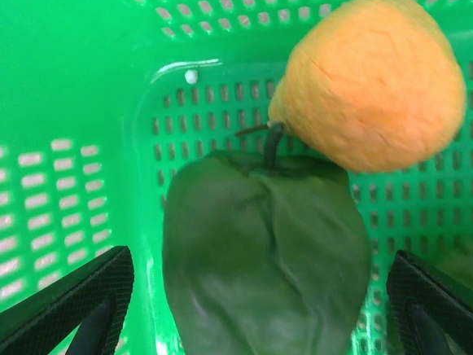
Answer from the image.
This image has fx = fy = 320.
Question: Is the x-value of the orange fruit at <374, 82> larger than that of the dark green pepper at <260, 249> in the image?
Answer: yes

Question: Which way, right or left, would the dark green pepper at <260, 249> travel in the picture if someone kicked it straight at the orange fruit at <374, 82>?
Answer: right

